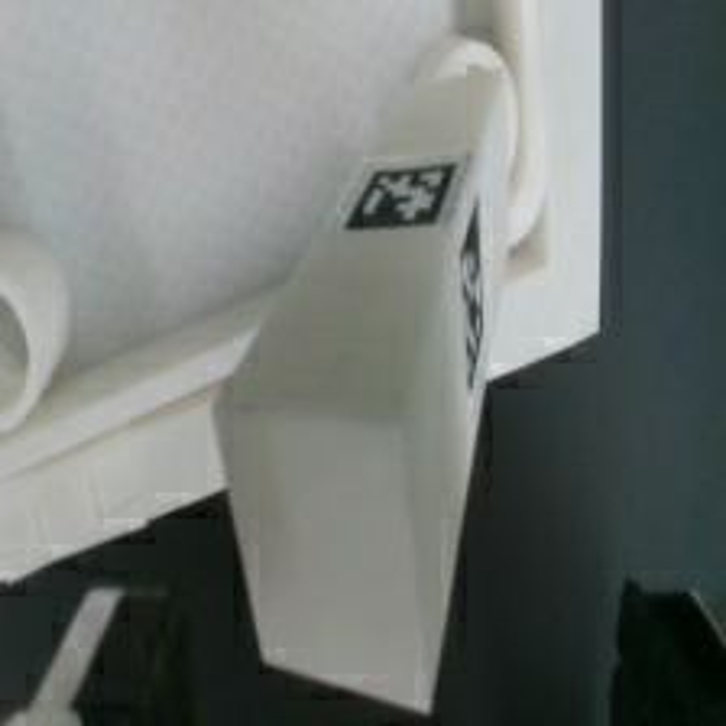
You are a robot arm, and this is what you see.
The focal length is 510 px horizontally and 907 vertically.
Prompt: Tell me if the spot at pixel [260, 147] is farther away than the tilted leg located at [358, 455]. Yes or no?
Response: yes

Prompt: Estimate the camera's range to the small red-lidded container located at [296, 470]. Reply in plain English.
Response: This photo doesn't show any small red-lidded container.

